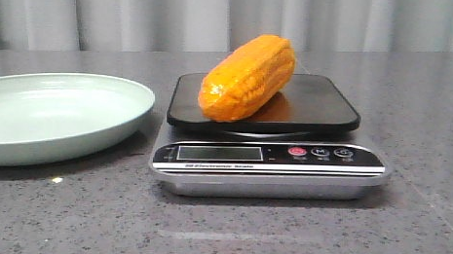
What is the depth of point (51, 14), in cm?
74.4
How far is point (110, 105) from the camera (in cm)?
46.3
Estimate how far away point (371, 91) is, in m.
0.780
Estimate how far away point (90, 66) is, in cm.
82.3
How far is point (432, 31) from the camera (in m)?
0.807
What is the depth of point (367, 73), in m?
0.775
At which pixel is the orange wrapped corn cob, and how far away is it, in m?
(247, 75), 0.310 m
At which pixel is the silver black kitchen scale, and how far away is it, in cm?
(263, 128), 32.3 cm
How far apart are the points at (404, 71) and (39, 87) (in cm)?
64.5
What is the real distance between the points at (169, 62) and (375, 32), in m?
0.342
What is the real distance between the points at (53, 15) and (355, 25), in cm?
49.3
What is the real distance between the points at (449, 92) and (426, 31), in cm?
11.4
